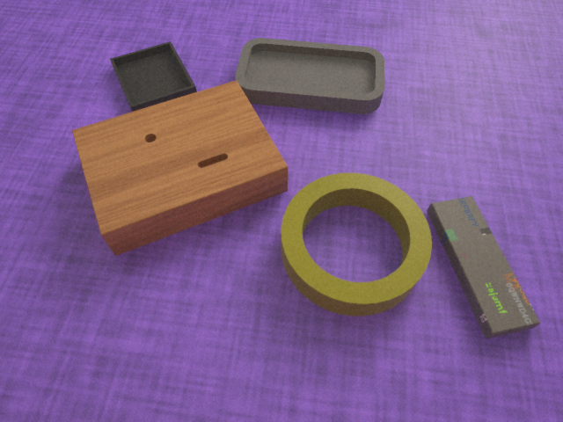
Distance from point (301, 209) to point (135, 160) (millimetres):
131
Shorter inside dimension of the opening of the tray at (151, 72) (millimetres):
56
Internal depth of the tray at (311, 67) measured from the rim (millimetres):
9
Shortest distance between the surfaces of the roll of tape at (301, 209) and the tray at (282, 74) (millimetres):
88
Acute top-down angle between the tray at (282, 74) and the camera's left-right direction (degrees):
7
